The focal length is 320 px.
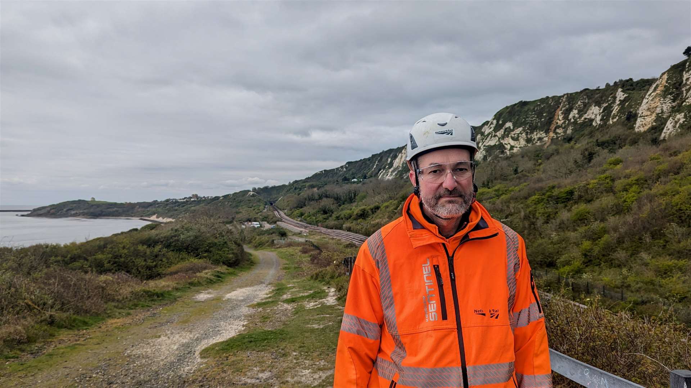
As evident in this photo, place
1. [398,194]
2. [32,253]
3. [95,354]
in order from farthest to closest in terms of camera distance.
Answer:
[398,194], [32,253], [95,354]

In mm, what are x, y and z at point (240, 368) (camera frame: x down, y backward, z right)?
(3228, -5887, -1941)

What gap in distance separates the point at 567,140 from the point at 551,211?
32.7 metres

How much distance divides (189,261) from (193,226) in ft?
15.5

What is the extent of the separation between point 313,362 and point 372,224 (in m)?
31.7

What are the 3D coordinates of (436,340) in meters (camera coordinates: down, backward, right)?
(0.74, -1.61, 0.46)

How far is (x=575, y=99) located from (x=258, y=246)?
56.7m

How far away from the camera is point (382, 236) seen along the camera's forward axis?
190 centimetres

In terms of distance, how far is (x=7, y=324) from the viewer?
275 inches

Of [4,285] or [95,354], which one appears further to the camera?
[4,285]

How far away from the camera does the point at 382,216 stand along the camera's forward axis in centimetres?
4153

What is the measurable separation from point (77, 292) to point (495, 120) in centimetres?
7657

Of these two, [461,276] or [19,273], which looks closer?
[461,276]

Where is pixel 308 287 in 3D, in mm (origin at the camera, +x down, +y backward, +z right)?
(3947, -13391, -1562)

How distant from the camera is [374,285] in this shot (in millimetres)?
1839

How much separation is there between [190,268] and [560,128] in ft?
186

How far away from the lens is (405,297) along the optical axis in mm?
1749

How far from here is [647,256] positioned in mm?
12195

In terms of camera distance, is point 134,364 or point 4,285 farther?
point 4,285

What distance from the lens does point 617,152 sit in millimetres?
27125

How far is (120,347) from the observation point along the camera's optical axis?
717cm

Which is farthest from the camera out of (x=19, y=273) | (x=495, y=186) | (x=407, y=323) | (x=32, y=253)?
(x=495, y=186)

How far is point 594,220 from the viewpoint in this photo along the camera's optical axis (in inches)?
654
